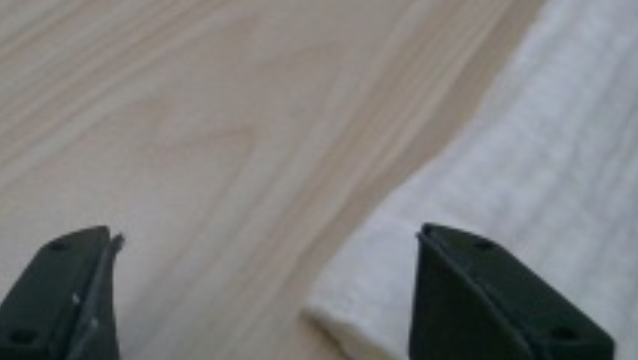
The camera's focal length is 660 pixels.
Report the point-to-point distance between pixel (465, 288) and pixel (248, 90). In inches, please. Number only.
3.8

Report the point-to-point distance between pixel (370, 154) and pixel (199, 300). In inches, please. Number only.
2.4

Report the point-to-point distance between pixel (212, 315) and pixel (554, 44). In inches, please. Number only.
5.2

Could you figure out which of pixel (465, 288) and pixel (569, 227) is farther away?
pixel (569, 227)

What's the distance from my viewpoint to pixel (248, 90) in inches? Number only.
6.7

